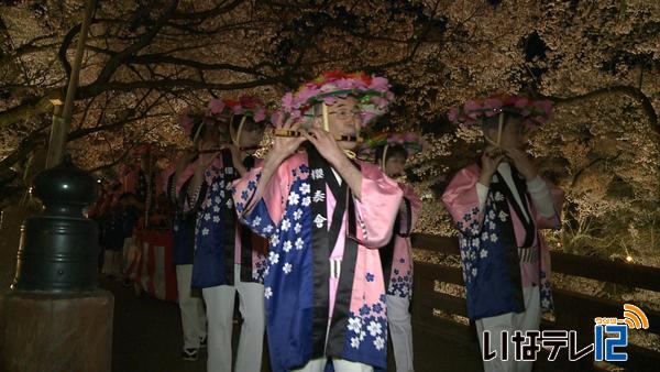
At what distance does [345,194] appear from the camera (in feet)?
11.4

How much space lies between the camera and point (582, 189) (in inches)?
903

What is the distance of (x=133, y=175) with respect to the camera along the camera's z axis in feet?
36.4

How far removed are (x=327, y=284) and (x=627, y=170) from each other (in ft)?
69.4

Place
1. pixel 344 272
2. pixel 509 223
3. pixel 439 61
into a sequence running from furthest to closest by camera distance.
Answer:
1. pixel 439 61
2. pixel 509 223
3. pixel 344 272

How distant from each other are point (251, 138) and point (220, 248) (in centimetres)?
107

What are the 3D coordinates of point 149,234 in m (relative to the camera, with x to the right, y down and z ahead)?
(-3.31, 0.90, 10.90)

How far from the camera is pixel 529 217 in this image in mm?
5074

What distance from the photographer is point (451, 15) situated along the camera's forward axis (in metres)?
15.7

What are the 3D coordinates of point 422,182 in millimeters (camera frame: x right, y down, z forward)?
(3716, -154, 23812)

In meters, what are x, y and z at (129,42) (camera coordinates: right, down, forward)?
(-5.23, -3.74, 15.52)

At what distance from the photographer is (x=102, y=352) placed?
12.7 feet

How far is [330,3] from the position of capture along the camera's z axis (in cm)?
1289

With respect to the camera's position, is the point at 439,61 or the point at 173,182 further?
the point at 439,61

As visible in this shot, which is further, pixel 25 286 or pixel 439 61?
pixel 439 61

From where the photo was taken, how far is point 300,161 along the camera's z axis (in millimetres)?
3568

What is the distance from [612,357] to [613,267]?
2.73ft

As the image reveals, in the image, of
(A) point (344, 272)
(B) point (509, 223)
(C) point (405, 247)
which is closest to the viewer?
(A) point (344, 272)

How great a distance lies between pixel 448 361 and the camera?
7375mm

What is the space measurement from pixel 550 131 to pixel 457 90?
5818 millimetres

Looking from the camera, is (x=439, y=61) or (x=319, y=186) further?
(x=439, y=61)

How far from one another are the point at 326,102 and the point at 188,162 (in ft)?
10.4

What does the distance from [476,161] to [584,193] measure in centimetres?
1976
